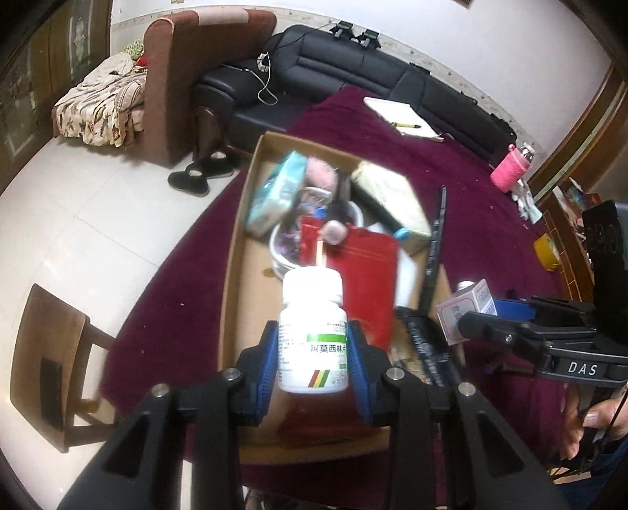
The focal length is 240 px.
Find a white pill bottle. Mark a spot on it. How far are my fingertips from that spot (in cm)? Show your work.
Where the fingertips would meet: pixel (312, 327), depth: about 13.1 cm
White pill bottle: pixel (313, 319), depth: about 10.1 cm
Ahead = object depth - fingertip depth = 10.1 - 13.1 = -3.0 cm
Right of the fingertips: about 0.0 cm
Down from the fingertips: about -1.1 cm
Total distance = sqrt(ahead^2 + right^2 + down^2) = sqrt((-3.0)^2 + 0.0^2 + (-1.1)^2) = 3.2 cm
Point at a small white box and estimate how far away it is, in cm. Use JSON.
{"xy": [474, 298], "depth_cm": 13.9}
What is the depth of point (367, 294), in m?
0.161
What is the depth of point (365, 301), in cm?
15.8
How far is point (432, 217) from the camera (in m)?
0.344
